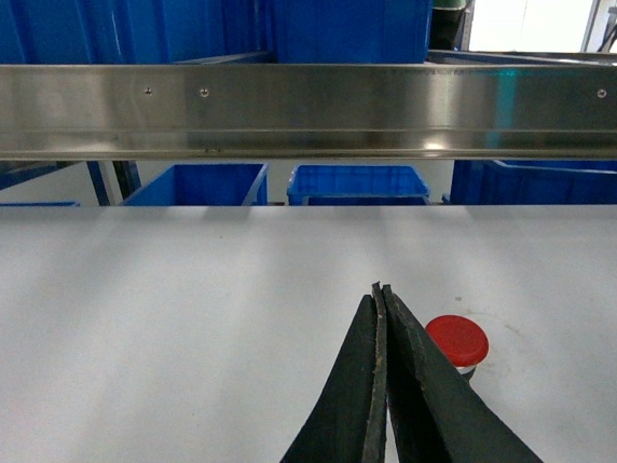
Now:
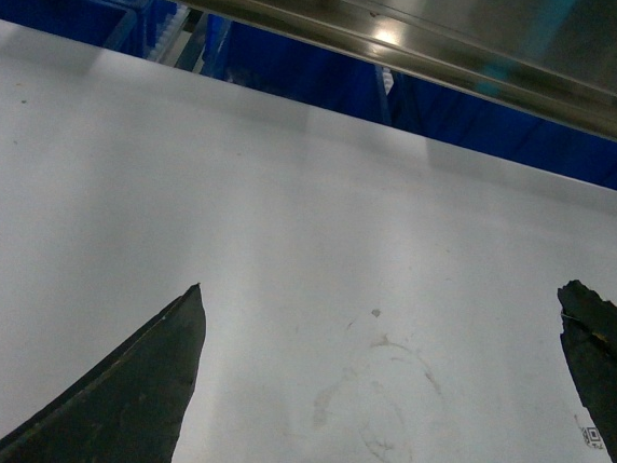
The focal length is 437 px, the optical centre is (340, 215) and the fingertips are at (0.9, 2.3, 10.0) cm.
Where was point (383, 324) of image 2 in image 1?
[465, 304]
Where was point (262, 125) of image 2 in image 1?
[353, 221]
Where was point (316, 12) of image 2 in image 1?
[369, 143]
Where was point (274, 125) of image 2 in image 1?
[360, 219]
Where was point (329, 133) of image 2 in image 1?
[396, 216]
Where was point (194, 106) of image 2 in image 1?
[310, 220]
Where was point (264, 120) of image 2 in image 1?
[354, 218]
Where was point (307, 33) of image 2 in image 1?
[367, 156]
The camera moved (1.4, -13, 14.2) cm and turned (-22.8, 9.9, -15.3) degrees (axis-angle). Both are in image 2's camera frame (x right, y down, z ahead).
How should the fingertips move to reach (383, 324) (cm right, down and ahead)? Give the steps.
In image 1: (465, 304)
Lens distortion: small
With the camera's turn undone = (465, 304) rotated by (22.8, -9.9, 15.3) degrees = (382, 148)
Parallax in y = 148 - 324 = -176 px
Pixels from centre = 148 - 215 = -67 px
Depth = (focal length * move down - pixels from centre * move ahead) / parallax = (437 * (-13) - (-67) * 14.2) / (-176) = (-5681 - (-951.4)) / (-176) = -4729.6 / (-176) = 26.9 cm
Right of the camera = (x - centre x) * depth / focal length = (383 - 340) * 26.9 / 437 = 2.6 cm
Down from the camera = (y - centre y) * depth / focal length = (324 - 215) * 26.9 / 437 = 6.7 cm
Offset = (right, down, depth) - fingertips = (2.6, 6.7, 26.9) - (0.9, 2.3, 10.0) = (1.7, 4.4, 16.9) cm
Would the fingertips close on that exact spot? no
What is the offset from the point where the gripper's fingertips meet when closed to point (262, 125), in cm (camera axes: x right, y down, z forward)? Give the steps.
In image 1: (353, 221)
Lens distortion: small
With the camera's turn undone = (353, 221) rotated by (22.8, -9.9, 15.3) degrees = (298, 32)
Parallax in y = 32 - 125 = -93 px
Pixels from centre = 32 - 215 = -183 px
Depth = (focal length * move down - pixels from centre * move ahead) / parallax = (437 * (-13) - (-183) * 14.2) / (-93) = (-5681 - (-2598.6)) / (-93) = -3082.4 / (-93) = 33.1 cm
Right of the camera = (x - centre x) * depth / focal length = (262 - 340) * 33.1 / 437 = -5.9 cm
Down from the camera = (y - centre y) * depth / focal length = (125 - 215) * 33.1 / 437 = -6.8 cm
Offset = (right, down, depth) - fingertips = (-5.9, -6.8, 33.1) - (0.9, 2.3, 10.0) = (-6.8, -9.1, 23.1) cm
Would the fingertips close on that exact spot? no
